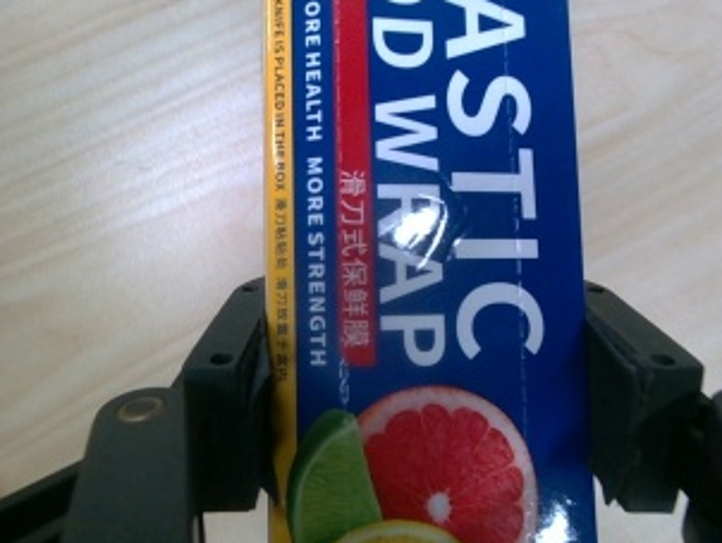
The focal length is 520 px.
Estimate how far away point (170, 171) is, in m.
0.159
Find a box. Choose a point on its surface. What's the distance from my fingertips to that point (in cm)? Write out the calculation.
Where the fingertips would meet: at (410, 314), depth ≈ 11.4 cm
Box: at (424, 211), depth ≈ 8.8 cm
Forward = object depth - fingertip depth = 8.8 - 11.4 = -2.6 cm
Right of the fingertips ≈ 0.0 cm
Down from the fingertips ≈ -1.9 cm
Straight-line distance = √(forward² + right² + down²) = √((-2.6)² + 0.0² + (-1.9)²) = 3.2 cm
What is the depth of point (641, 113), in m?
0.172
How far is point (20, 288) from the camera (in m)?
0.158
